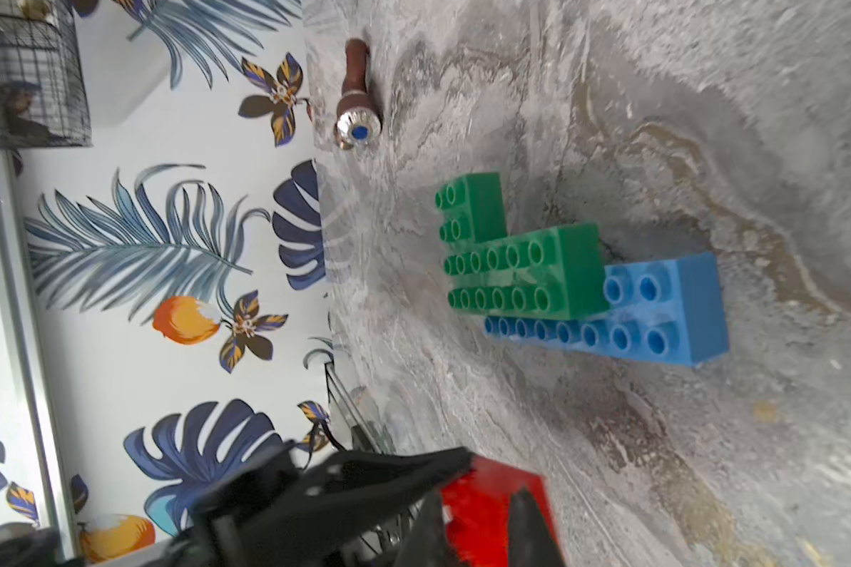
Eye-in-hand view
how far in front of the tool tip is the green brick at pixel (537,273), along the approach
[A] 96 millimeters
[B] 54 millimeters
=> A
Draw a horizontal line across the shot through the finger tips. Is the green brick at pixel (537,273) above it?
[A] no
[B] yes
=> B
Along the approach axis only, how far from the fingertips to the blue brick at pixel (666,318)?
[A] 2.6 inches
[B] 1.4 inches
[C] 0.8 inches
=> A
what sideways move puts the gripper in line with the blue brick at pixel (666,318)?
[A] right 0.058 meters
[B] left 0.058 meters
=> A
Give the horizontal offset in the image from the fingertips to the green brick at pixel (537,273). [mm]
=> Right 19 millimeters.
